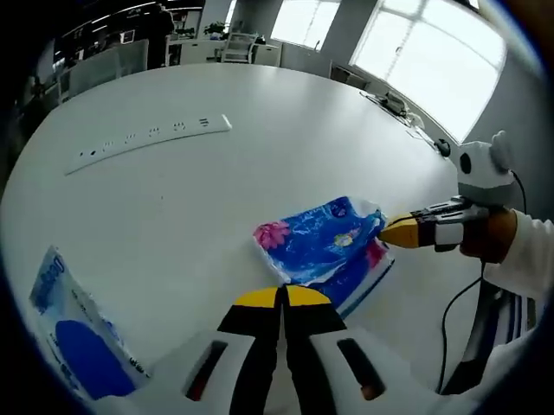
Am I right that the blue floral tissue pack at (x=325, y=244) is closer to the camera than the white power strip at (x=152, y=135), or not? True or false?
True
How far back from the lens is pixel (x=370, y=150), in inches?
Approximately 14.5 in.
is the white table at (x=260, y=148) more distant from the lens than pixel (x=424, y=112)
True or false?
False
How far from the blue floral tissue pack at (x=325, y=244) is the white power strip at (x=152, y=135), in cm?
Roughly 27.7 cm.
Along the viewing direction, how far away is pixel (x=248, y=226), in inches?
Roughly 6.7 in.
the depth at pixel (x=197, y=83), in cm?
Roughly 36.9 cm.
